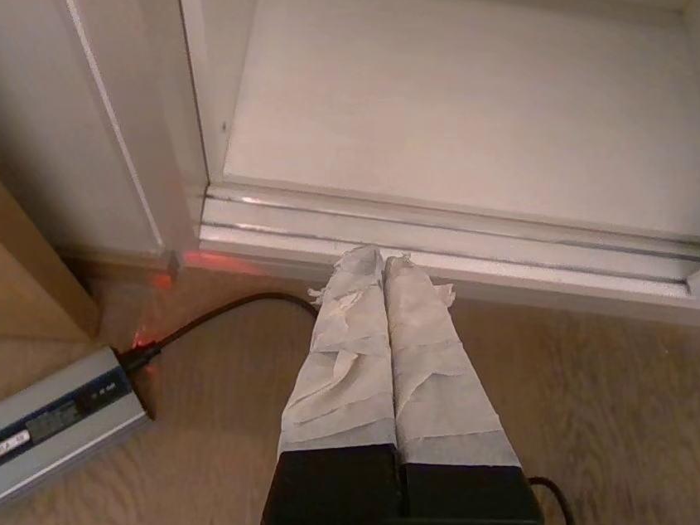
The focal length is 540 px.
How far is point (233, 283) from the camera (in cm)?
75.2
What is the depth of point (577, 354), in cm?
77.4
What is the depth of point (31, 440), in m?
0.599
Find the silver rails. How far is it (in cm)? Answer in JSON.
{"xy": [456, 240], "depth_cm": 74.2}
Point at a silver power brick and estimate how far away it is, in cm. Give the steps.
Position in the image: (34, 428)
Endpoints: (15, 395), (54, 470)
Span in the image = sqrt((54 - 15)^2 + (470 - 395)^2) = 85 px
Physical span: about 10.0 cm
Distance = focal length * physical span / span in the image = 540 * 10.0 / 85 = 63.5 cm
